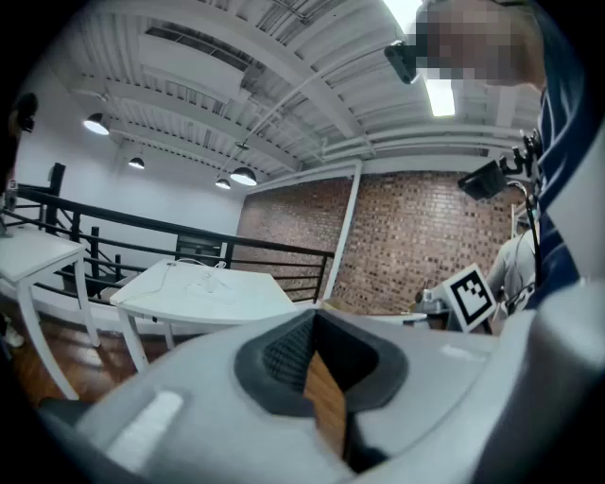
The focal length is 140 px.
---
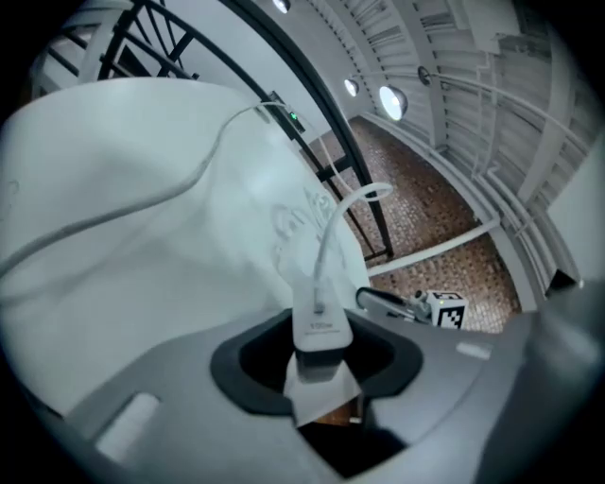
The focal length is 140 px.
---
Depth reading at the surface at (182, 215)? 0.08 m
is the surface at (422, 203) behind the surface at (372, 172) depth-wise no
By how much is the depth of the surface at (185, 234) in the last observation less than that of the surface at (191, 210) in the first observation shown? 4.34 m
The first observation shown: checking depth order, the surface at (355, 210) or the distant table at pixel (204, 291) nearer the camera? the distant table at pixel (204, 291)
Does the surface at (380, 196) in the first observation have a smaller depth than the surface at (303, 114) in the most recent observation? yes
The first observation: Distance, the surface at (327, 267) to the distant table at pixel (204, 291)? 2.02 m
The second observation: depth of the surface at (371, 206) 1.05 m
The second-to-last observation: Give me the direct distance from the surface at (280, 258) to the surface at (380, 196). 2.53 m
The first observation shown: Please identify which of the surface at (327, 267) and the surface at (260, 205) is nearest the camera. the surface at (327, 267)
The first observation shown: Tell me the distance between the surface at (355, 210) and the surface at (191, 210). 5.63 m
